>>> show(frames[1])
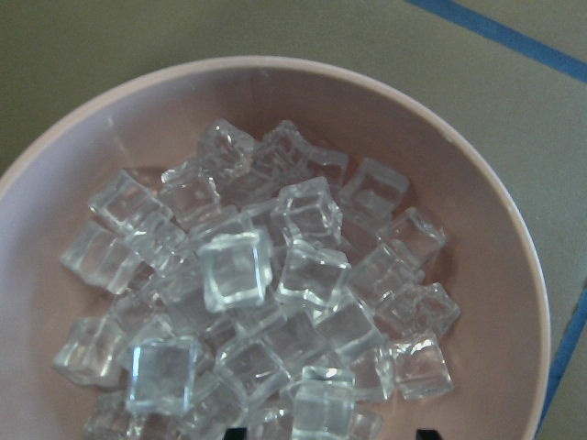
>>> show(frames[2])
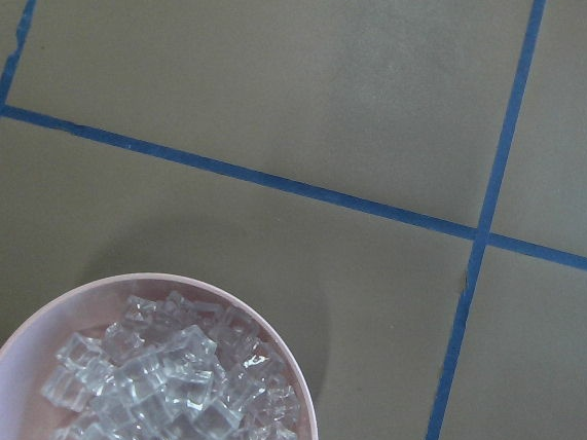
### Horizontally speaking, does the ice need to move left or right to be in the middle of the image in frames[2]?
right

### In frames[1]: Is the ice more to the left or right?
right

